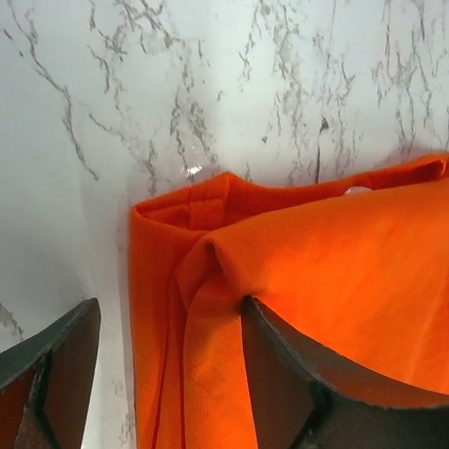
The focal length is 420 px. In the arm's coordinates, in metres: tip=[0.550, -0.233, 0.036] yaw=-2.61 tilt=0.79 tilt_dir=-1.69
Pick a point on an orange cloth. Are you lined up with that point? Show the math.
Orange cloth: at (325, 275)
Where the gripper would land if it went straight down: (157, 299)
Offset right in the image ≈ 0.071 m
Offset up in the image ≈ 0.003 m
Image right, in the arm's axes = (cos(yaw), sin(yaw)) = (cos(-2.61), sin(-2.61)) = (-0.862, -0.507)
Image up, in the arm's axes = (-sin(yaw), cos(yaw)) = (0.507, -0.862)
Move = offset right × image right + offset up × image up = 0.071 × (-0.862, -0.507) + 0.003 × (0.507, -0.862) = (-0.060, -0.039) m
Goal = tip + move = (0.550, -0.233) + (-0.060, -0.039) = (0.490, -0.272) m
Distance to move = √((-0.060)² + (-0.039)²) = 0.072 m
Lined up (within 0.02 m)? 0.072 ≥ 0.02, so no
